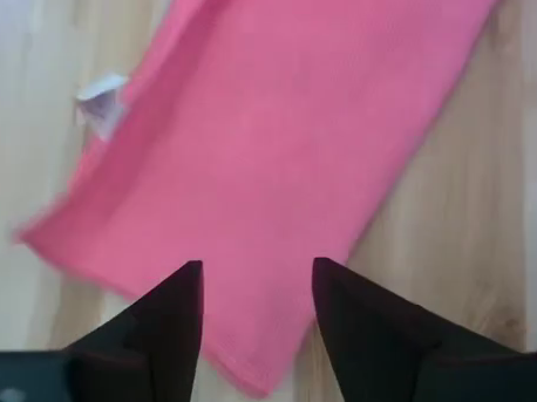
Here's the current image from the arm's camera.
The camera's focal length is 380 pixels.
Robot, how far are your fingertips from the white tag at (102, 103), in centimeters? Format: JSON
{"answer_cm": 15}
